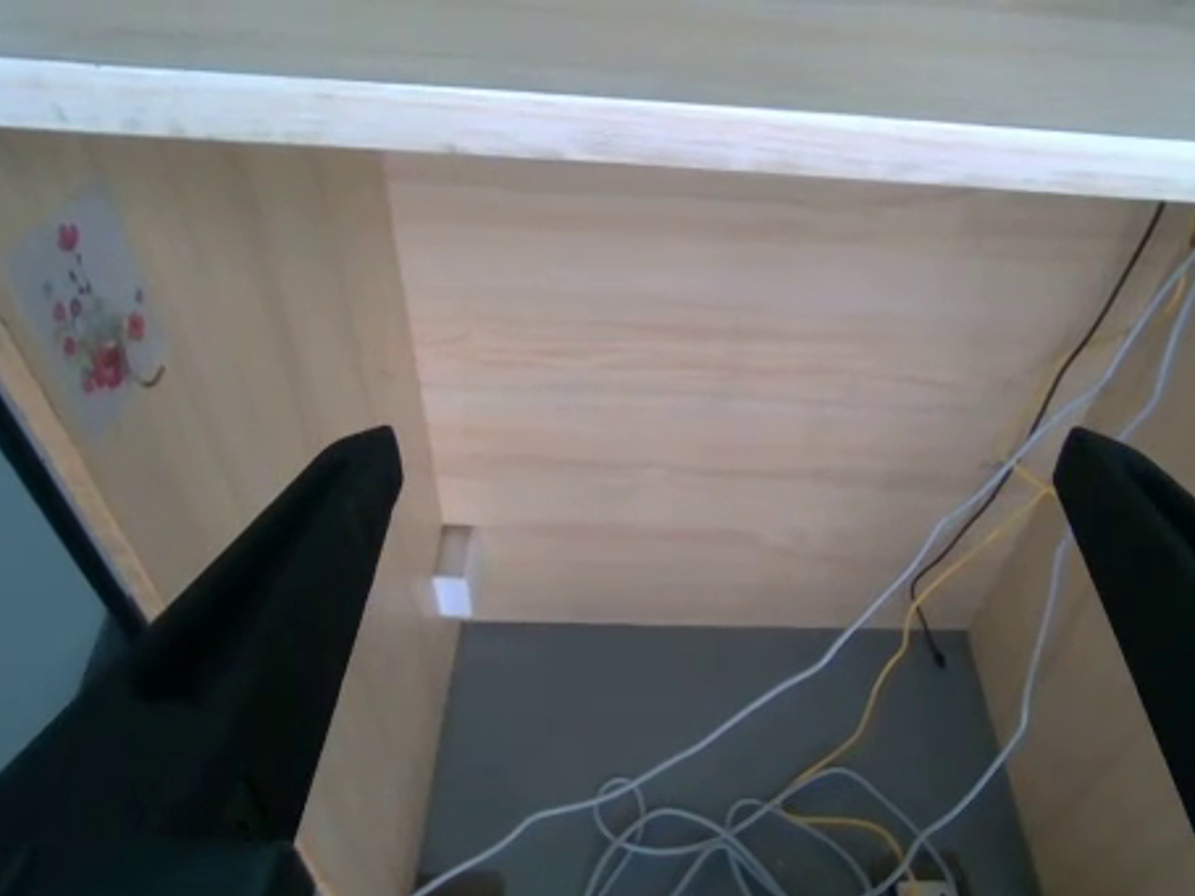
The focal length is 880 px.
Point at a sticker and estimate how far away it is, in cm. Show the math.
Pixel: (74, 274)
Edge pixels: (53, 217), (123, 401)
Apparent size = sqrt((123 - 53)**2 + (401 - 217)**2) = 197 px
Physical size ~ 7.8 cm
Distance from the camera = focal length * physical size / apparent size = 880 * 7.8 / 197 = 34.8 cm
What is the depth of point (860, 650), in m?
1.293
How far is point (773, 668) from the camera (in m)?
1.265
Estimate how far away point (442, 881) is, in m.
1.054
